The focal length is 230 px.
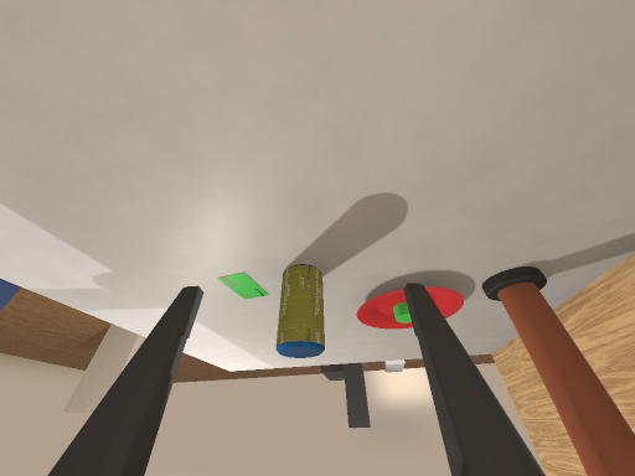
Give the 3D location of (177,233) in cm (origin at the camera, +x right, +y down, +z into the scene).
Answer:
(-18.5, -0.6, 30.7)

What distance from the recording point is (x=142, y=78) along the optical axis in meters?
0.174

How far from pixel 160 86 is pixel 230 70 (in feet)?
0.186

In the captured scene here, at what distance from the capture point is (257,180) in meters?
0.245

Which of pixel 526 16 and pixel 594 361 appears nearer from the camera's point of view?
pixel 526 16

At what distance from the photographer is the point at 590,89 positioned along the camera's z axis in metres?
0.185

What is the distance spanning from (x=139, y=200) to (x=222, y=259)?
0.132 m

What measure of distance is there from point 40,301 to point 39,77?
273.6cm

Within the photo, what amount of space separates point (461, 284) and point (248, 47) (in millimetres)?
464

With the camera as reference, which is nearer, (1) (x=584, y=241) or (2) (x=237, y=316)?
(1) (x=584, y=241)

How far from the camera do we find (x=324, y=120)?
7.87 inches

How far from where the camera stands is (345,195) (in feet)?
0.861

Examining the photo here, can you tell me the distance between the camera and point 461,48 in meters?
0.164

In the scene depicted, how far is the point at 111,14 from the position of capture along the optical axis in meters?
0.148

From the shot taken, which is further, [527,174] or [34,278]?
[34,278]

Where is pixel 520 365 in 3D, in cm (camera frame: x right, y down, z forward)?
(58.6, 36.7, 67.2)

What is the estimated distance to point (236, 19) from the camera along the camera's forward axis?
15.0 cm
